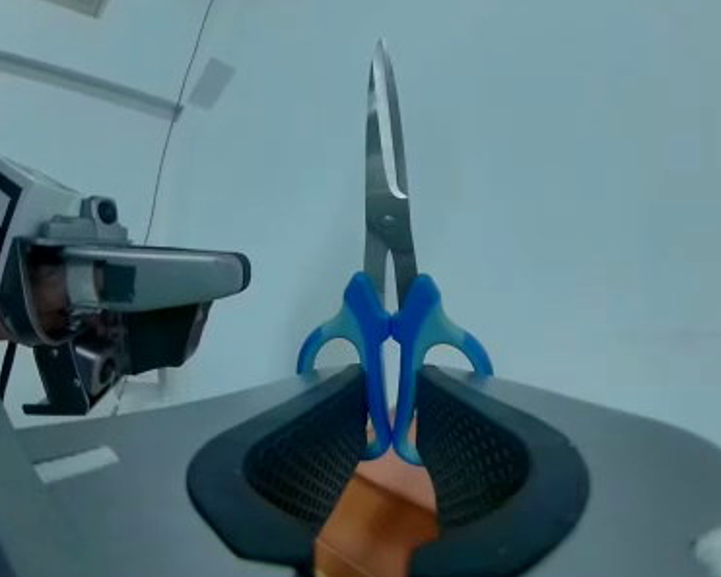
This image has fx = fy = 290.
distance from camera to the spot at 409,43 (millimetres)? 471mm
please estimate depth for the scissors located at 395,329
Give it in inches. 4.4in
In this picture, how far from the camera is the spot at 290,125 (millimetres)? 682mm
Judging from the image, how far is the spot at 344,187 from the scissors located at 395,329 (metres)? 0.535m
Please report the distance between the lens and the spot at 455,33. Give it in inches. 16.2in
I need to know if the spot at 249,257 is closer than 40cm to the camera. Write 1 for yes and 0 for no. 0
